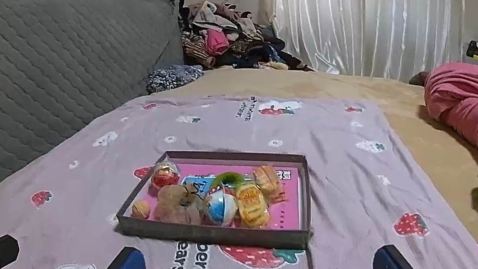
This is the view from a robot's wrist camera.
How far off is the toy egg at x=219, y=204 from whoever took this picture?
Measured from the camera, the toy egg at x=219, y=204 is 39.0 centimeters away.
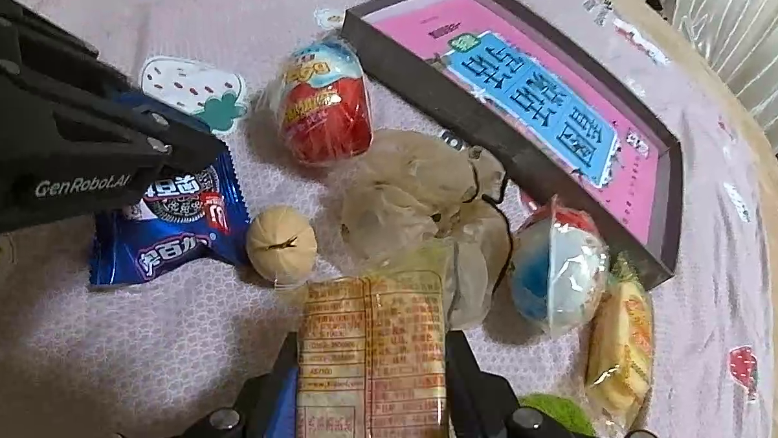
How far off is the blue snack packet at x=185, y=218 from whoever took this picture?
Measured from the camera, the blue snack packet at x=185, y=218 is 14.8 centimeters away.
